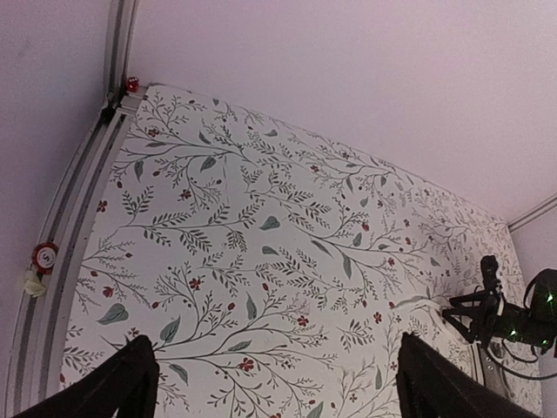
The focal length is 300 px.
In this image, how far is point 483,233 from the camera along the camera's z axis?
0.681 m

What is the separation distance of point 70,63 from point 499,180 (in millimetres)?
919

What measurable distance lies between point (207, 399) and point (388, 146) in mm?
532

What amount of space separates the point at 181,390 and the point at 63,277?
0.578 ft

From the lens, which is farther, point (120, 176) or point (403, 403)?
point (120, 176)

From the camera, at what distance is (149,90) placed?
1.361ft

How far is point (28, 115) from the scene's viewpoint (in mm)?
201

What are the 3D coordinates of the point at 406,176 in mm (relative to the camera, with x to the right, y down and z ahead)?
(290, -63, 613)

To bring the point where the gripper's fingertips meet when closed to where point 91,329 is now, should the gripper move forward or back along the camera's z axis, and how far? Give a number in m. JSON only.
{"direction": "forward", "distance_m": 0.146}

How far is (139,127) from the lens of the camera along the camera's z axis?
1.237 ft

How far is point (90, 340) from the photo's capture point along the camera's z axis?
9.21 inches

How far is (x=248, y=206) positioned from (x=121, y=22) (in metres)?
0.315

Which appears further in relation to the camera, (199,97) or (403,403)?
(199,97)

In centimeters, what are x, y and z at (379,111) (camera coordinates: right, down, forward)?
(18.2, -16.5, 48.5)

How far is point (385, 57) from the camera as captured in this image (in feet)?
1.288

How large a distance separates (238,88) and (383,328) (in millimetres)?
433

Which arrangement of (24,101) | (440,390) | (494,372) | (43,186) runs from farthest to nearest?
(494,372), (43,186), (24,101), (440,390)

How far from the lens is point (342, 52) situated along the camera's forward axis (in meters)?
0.393

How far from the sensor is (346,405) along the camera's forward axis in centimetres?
31.0

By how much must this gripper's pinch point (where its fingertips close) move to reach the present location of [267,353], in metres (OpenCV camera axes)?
(-0.009, 0.117, 0.215)

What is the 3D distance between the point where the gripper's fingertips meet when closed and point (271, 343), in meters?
0.247

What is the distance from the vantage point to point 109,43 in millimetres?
329

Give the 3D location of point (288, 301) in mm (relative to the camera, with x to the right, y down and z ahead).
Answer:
(16, 119, 352)

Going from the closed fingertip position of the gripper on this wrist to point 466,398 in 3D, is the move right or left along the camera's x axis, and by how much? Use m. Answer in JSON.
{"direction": "right", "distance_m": 0.047}

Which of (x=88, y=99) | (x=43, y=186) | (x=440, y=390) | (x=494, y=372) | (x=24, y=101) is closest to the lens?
(x=440, y=390)

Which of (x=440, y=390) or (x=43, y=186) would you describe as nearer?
(x=440, y=390)

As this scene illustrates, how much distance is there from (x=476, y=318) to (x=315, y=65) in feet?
1.575
